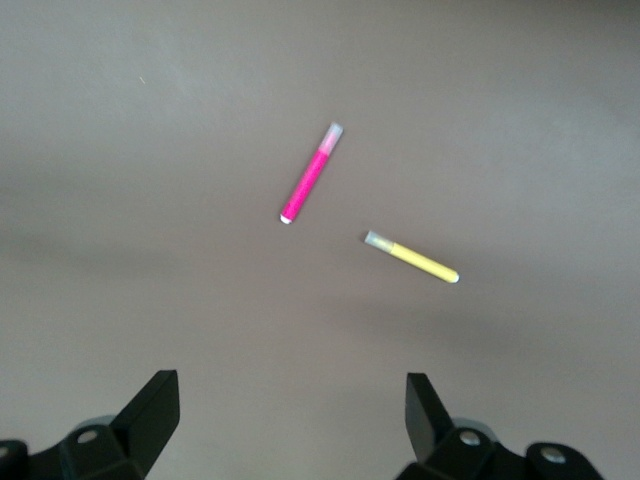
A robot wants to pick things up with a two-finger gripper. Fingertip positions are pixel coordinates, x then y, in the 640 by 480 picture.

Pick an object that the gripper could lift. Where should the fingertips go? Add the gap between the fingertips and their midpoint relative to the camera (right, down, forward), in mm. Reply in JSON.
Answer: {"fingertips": [[297, 166], [325, 182]], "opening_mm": 39, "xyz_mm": [-14, -82, 474]}

